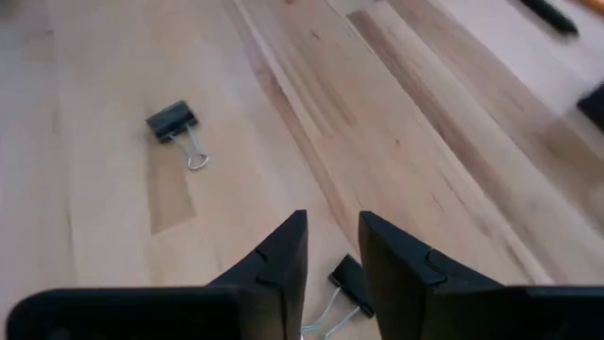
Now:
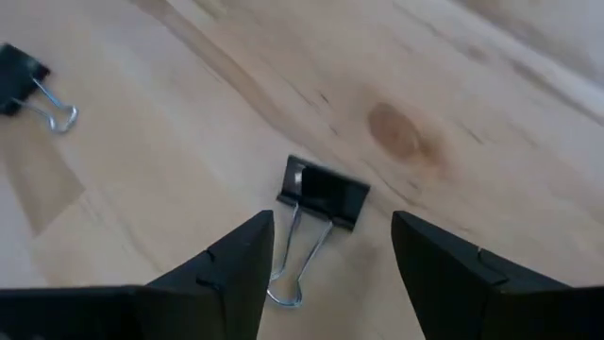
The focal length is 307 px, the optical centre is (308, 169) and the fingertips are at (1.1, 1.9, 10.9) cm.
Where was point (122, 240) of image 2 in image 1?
[210, 260]
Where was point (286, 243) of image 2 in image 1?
[323, 309]
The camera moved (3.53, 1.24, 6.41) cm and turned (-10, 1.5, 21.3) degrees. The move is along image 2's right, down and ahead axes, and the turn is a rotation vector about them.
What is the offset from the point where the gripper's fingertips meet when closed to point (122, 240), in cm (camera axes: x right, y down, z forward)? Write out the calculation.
Match in image 1: (210, 260)
Lens distortion: small
With the camera's turn undone = (210, 260) rotated by (10, -1.5, -21.3) degrees = (235, 235)
Disparity in x = 235 − 122 = 113 px
Pixels from centre = 235 − 308 = -73 px
Depth = (focal length × move right − pixels from centre × move ahead) ÷ disparity = (307 × 3.53 − (-73) × 6.41) ÷ 113 = (1083.71 − (-467.93)) ÷ 113 = 1551.64 ÷ 113 = 13.7 cm
Right of the camera = (x − centre x) × depth ÷ focal length = (122 − 308) × 13.7 ÷ 307 = -8.3 cm
Down from the camera = (y − centre y) × depth ÷ focal length = (240 − 169) × 13.7 ÷ 307 = 3.2 cm
Offset = (right, down, depth) − fingertips = (-8.3, 3.2, 13.7) − (1.1, 1.9, 10.9) = (-9.4, 1.3, 2.8) cm
Is that point where the fingertips would close? no
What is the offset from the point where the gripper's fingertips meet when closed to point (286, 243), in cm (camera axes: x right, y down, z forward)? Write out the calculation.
Match in image 1: (323, 309)
Lens distortion: small
With the camera's turn undone = (323, 309) rotated by (10, -1.5, -21.3) degrees = (352, 237)
Disparity in x = 352 − 286 = 66 px
Pixels from centre = 352 − 308 = 44 px
Depth = (focal length × move right − pixels from centre × move ahead) ÷ disparity = (307 × 3.53 − 44 × 6.41) ÷ 66 = (1083.71 − 282.04) ÷ 66 = 801.67 ÷ 66 = 12.1 cm
Right of the camera = (x − centre x) × depth ÷ focal length = (286 − 308) × 12.1 ÷ 307 = -0.9 cm
Down from the camera = (y − centre y) × depth ÷ focal length = (243 − 169) × 12.1 ÷ 307 = 2.9 cm
Offset = (right, down, depth) − fingertips = (-0.9, 2.9, 12.1) − (1.1, 1.9, 10.9) = (-2.0, 1.0, 1.2) cm
Is that point where the fingertips would close? maybe
